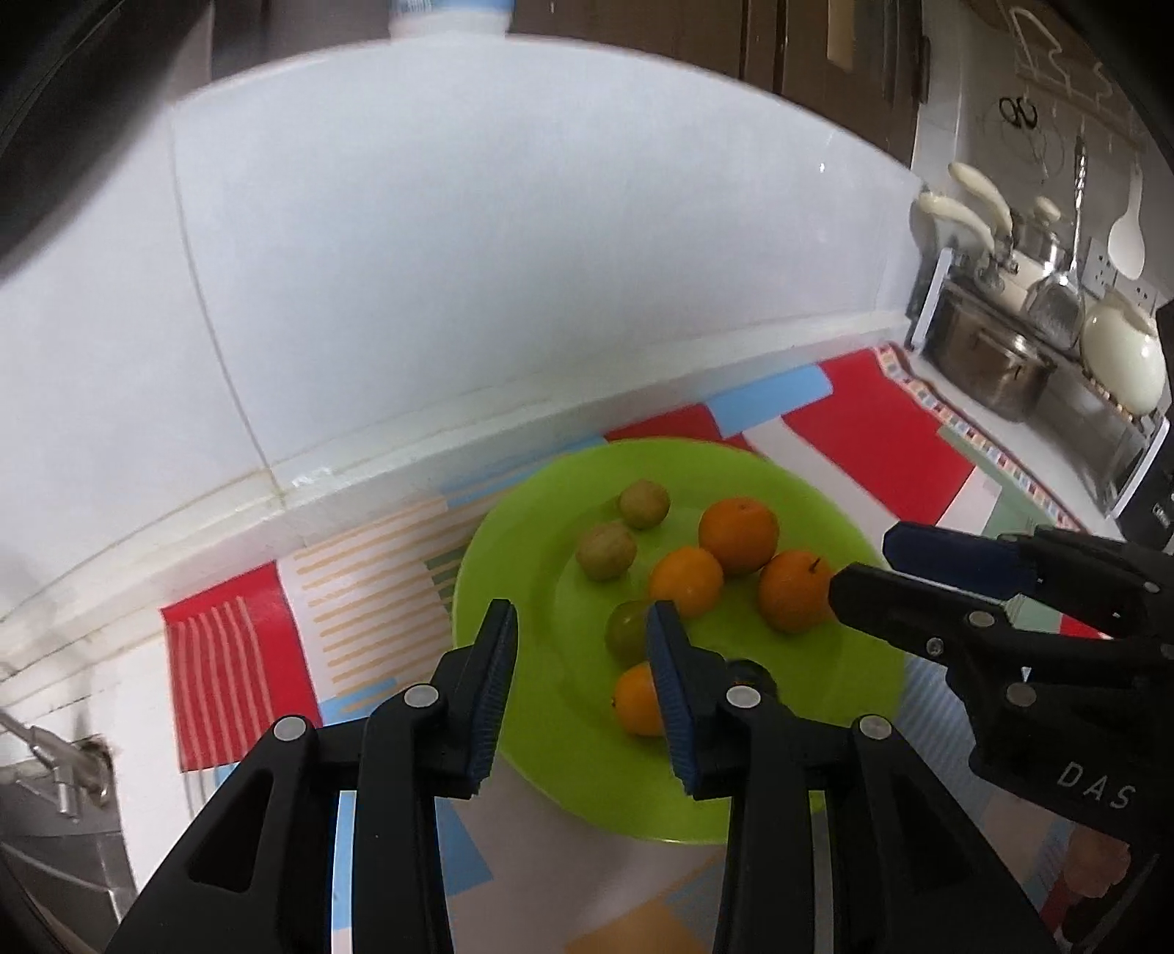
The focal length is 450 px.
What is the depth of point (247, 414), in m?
0.166
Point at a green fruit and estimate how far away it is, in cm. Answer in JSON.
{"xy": [642, 501], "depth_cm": 23.1}
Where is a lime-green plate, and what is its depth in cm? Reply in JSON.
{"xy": [564, 740], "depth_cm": 15.3}
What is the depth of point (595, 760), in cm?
14.8
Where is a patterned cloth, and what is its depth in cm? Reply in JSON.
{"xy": [320, 634], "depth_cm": 18.6}
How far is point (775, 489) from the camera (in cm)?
25.0
